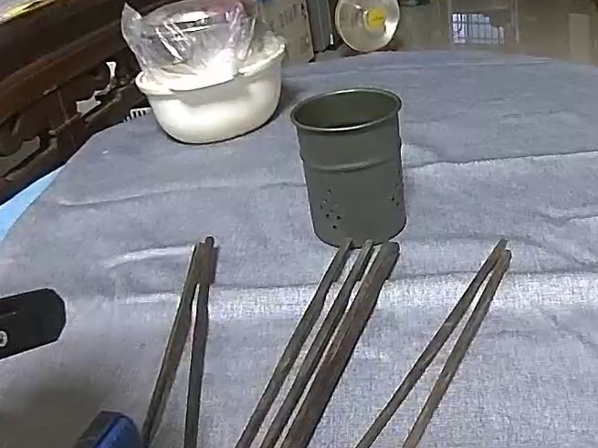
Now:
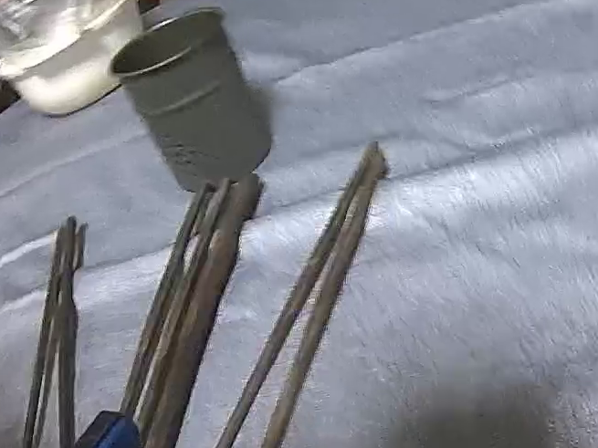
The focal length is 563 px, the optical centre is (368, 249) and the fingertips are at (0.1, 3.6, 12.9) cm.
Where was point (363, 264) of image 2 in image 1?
[486, 335]
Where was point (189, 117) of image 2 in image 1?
[346, 180]
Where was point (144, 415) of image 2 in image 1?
[278, 419]
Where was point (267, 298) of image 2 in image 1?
[400, 346]
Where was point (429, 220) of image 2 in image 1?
[542, 311]
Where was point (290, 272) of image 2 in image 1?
[421, 329]
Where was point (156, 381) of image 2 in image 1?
[295, 394]
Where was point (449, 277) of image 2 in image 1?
[555, 358]
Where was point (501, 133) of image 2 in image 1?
out of view
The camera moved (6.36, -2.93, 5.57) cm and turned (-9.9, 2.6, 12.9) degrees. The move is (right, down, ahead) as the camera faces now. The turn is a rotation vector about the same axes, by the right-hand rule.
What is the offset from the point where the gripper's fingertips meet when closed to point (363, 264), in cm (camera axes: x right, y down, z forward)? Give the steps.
Same point in image 1: (486, 335)
Lens distortion: small
Corrected for the turn = (486, 335) rotated by (9.9, -2.6, -12.9) degrees = (464, 212)
Parallax in x = 464 − 363 = 101 px
Pixels from centre = 464 − 368 = 96 px
Depth = (focal length × move right − pixels from centre × move ahead) ÷ parallax = (563 × 6.36 − 96 × 5.57) ÷ 101 = (3580.68 − 534.72) ÷ 101 = 3045.96 ÷ 101 = 30.2 cm
Right of the camera = (x − centre x) × depth ÷ focal length = (363 − 368) × 30.2 ÷ 563 = -0.3 cm
Down from the camera = (y − centre y) × depth ÷ focal length = (264 − 249) × 30.2 ÷ 563 = 0.8 cm
From the fingertips = (right, down, depth) − fingertips = (-0.3, 0.8, 30.2) − (0.1, 3.6, 12.9) = (-0.4, -2.8, 17.3) cm
Between the fingers? no
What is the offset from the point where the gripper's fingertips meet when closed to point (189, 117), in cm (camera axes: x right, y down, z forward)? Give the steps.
Same point in image 1: (346, 180)
Lens distortion: too large to triangulate
Estimated depth ≈ 33.9 cm
Right of the camera ≈ -11.5 cm
Down from the camera ≈ -8.4 cm
From the fingertips = (right, down, depth) − fingertips = (-11.5, -8.4, 33.9) − (0.1, 3.6, 12.9) = (-11.6, -12.0, 21.0) cm
Between the fingers? no
